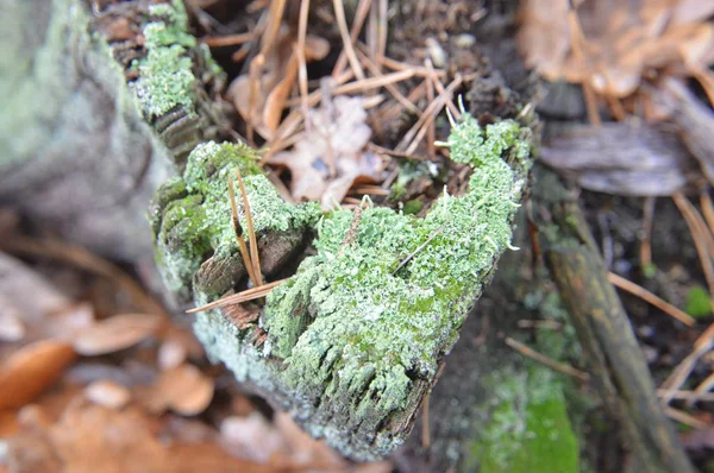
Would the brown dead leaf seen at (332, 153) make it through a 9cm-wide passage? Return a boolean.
True
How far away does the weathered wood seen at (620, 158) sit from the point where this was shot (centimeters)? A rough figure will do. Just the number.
34
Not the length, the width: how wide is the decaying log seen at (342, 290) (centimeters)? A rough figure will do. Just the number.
11
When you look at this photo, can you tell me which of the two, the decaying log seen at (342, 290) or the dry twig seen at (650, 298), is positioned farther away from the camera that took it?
dry twig
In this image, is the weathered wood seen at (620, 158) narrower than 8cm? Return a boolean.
True
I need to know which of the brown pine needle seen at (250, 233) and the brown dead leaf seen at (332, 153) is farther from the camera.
brown dead leaf
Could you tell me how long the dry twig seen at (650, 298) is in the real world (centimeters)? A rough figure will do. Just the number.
5
